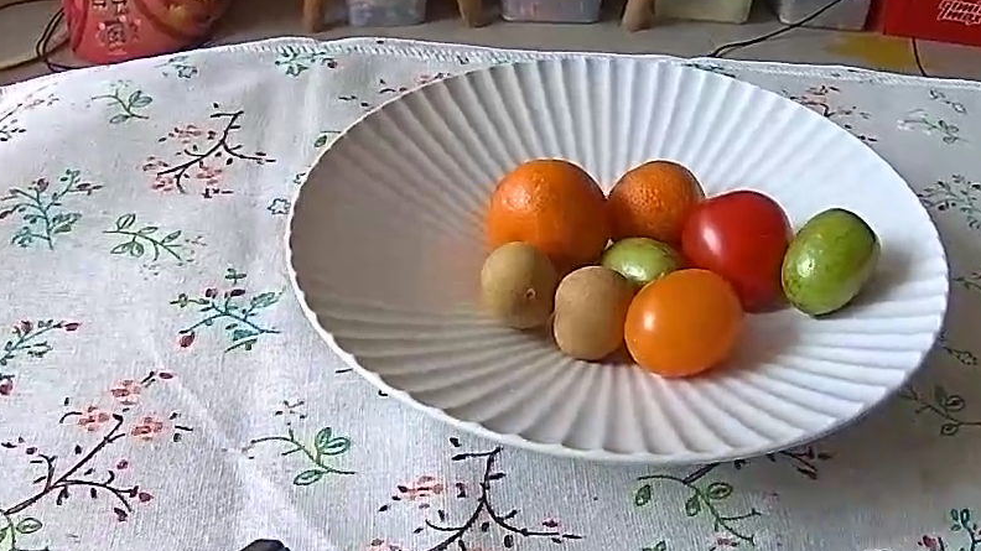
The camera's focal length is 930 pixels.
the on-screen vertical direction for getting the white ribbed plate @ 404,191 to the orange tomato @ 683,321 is down
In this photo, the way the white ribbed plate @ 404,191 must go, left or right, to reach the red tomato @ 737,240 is right.
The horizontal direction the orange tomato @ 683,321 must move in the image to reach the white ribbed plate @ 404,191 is left.
